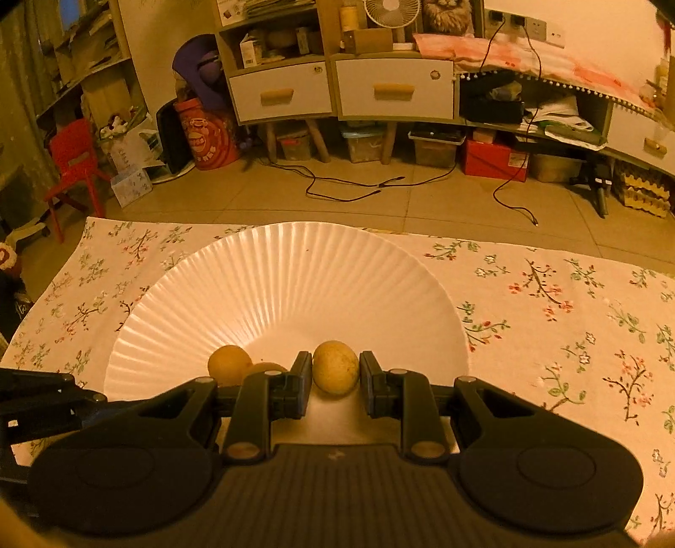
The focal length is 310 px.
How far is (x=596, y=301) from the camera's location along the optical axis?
0.181m

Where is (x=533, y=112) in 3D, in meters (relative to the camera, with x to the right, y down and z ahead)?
(0.623, -0.545, 0.722)

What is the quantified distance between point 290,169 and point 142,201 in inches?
27.73

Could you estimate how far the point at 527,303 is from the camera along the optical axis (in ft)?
0.641

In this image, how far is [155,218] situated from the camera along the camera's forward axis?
105.6cm

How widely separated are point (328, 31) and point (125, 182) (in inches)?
41.82

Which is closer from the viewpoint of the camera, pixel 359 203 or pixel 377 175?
pixel 359 203

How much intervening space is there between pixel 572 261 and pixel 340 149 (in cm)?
104.9

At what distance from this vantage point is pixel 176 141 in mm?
1155

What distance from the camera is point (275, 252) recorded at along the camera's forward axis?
0.220 metres

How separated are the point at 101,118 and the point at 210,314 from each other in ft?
5.663

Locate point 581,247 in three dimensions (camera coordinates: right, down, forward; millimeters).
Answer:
(687, -110, 671)

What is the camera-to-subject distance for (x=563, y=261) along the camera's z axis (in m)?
0.211

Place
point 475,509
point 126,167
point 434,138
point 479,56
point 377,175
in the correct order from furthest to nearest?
1. point 126,167
2. point 377,175
3. point 434,138
4. point 479,56
5. point 475,509

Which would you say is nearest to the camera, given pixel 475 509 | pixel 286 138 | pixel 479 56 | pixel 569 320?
pixel 475 509

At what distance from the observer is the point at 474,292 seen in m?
0.211

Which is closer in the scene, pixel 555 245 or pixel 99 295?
pixel 99 295

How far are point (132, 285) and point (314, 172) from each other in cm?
90.3

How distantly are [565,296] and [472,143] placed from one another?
2.846 ft

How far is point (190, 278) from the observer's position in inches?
8.23

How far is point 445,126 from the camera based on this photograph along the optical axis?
888 millimetres

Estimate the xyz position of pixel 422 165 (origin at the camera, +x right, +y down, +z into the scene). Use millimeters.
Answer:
(306, -425, 1008)

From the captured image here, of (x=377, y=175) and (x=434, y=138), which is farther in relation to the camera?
(x=377, y=175)
